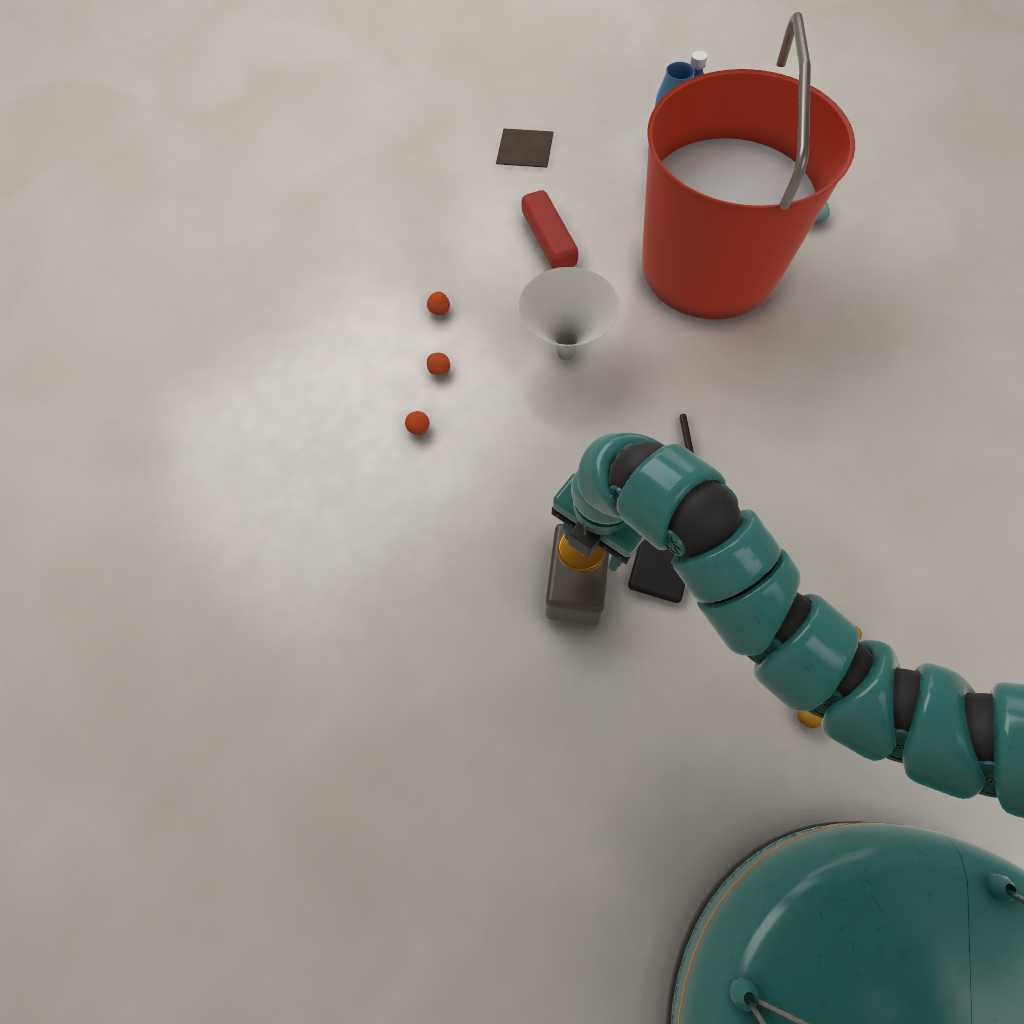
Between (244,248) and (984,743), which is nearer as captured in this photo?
(984,743)

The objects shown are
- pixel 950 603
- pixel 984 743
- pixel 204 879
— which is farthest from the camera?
pixel 950 603

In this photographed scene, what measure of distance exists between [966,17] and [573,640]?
1.901 meters

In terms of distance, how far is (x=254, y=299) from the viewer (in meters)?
1.416

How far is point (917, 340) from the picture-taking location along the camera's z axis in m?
1.308

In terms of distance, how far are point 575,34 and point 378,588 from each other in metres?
1.538

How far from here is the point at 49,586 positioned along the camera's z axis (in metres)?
1.166

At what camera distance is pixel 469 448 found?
1.247 m

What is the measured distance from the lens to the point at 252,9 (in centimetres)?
184.3

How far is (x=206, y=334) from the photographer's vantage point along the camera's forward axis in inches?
54.41

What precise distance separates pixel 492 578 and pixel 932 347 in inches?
37.71

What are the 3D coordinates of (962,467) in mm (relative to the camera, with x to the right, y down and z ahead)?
(795, -79, 1193)

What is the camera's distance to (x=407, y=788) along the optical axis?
1.010m

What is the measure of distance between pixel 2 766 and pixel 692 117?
1602 millimetres

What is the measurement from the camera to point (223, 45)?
5.844 ft

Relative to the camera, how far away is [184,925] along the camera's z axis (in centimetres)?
94.7

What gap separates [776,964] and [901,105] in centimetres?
179.0

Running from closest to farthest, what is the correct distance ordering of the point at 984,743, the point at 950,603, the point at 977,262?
the point at 984,743, the point at 950,603, the point at 977,262

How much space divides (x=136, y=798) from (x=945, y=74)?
7.445 ft

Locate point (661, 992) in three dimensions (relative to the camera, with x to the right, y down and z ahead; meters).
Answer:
(0.198, 0.635, 0.894)

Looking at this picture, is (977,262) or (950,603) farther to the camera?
(977,262)

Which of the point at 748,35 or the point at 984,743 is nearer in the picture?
the point at 984,743

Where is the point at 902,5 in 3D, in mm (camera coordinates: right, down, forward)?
(1006, -1304, 1741)
